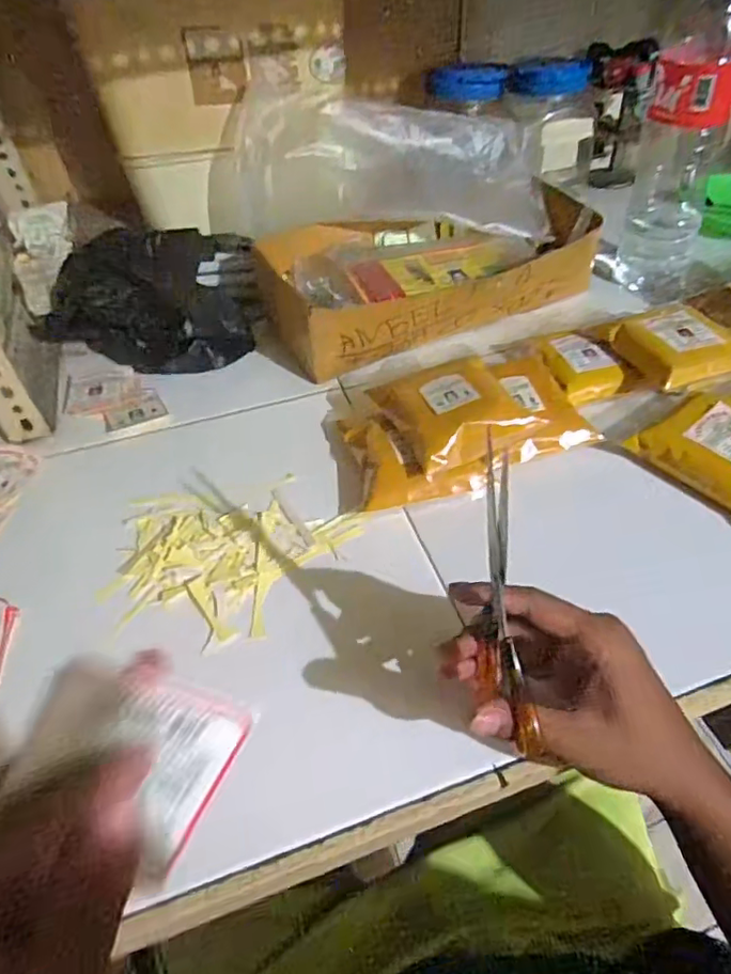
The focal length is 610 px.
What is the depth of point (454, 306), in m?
0.665
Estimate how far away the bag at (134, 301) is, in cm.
68.1
